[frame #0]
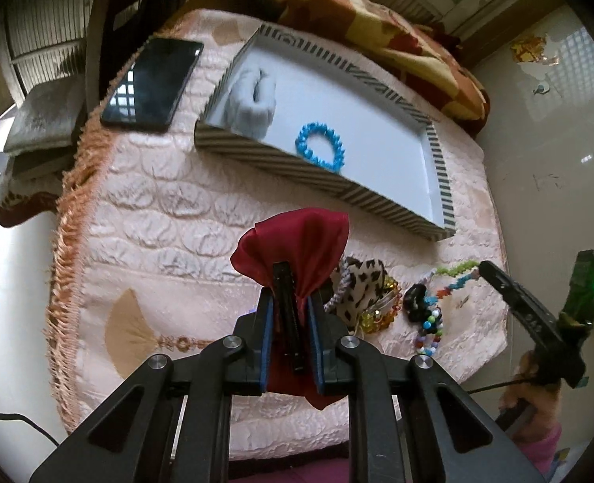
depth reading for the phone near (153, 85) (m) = 0.18
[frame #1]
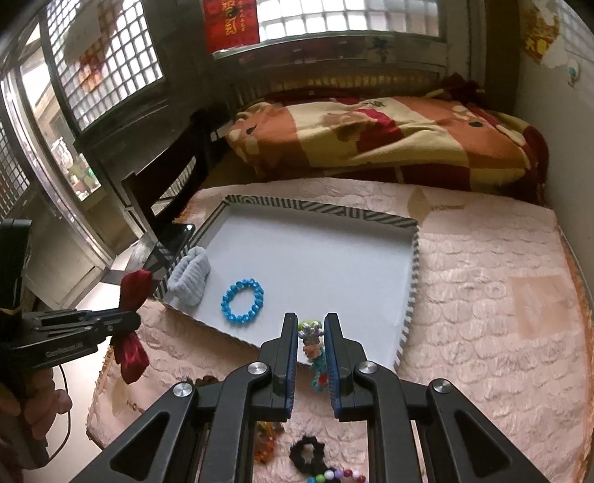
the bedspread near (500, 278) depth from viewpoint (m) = 0.25
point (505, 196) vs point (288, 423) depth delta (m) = 0.14
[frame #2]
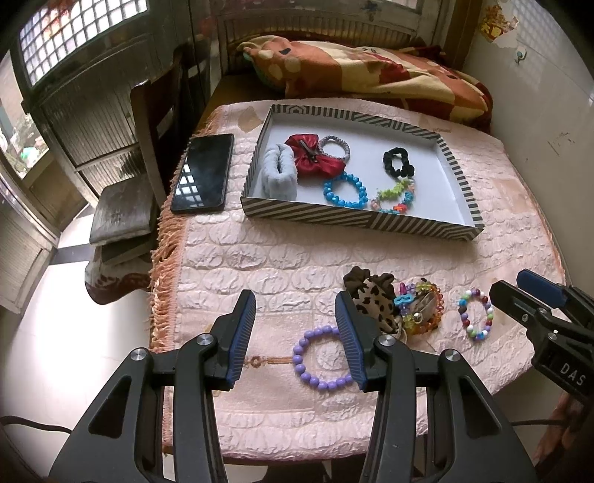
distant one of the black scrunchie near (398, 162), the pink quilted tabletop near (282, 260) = black scrunchie
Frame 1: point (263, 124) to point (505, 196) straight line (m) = 0.50
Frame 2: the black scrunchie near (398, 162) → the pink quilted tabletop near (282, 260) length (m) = 0.25
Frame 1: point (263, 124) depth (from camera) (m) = 0.43
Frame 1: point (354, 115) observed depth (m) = 0.41
